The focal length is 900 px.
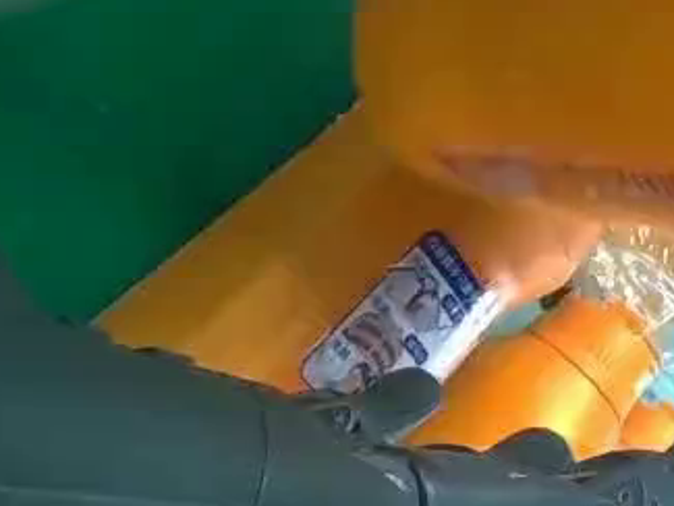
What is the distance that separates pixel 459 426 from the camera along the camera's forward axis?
0.318 meters

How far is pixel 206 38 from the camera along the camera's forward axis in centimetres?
23.8

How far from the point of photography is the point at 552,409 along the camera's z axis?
0.314 metres

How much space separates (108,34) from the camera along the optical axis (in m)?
0.224

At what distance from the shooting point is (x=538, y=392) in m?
0.317

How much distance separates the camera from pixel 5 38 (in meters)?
0.213

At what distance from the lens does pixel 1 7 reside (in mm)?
209

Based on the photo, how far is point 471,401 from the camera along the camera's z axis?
0.321 metres
